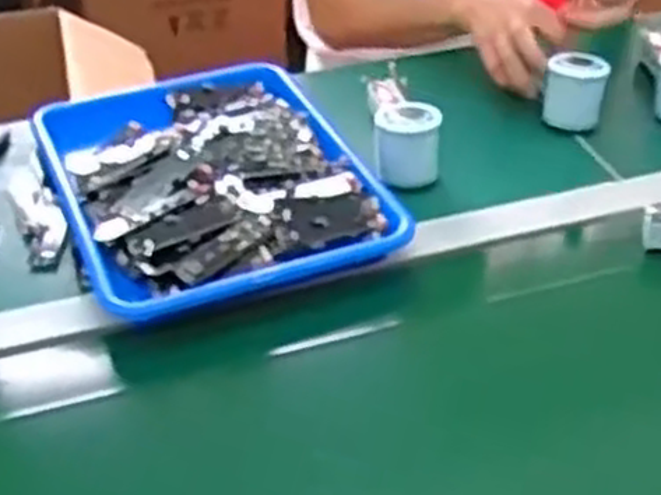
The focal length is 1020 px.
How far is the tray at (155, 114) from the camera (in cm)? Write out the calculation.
Edge pixels: (85, 285), (403, 204)
Actual size ≈ 28.6 cm
Size in pixels = √((403 − 85)² + (285 − 204)²) = 328 px
Depth = focal length × actual size ÷ size in pixels = 1020 × 28.6 ÷ 328 = 88.9 cm
